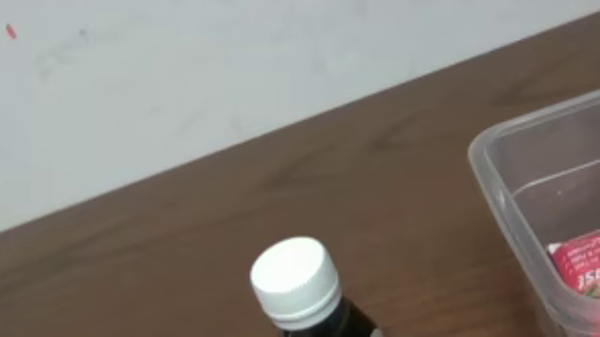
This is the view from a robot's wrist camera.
### 0.86 metres: is point column 137, row 55 farther than that from the camera?
No

### Say the depth of point column 373, row 126. (in m)
~0.566 metres

### depth from camera for point column 60, row 220
(in m)
~0.634 metres

### Taking point column 470, row 313 as the closer one, how much farther is point column 200, row 165 (m)?
~0.284 metres

### Please tell me the depth of point column 395, row 264 as seen from the camera. (in m)
~0.399 metres

### depth from camera for point column 37, row 19
(in m)
~0.574 metres

### Please give distance of point column 60, row 220 from point column 200, row 165. (in m)
~0.139 metres

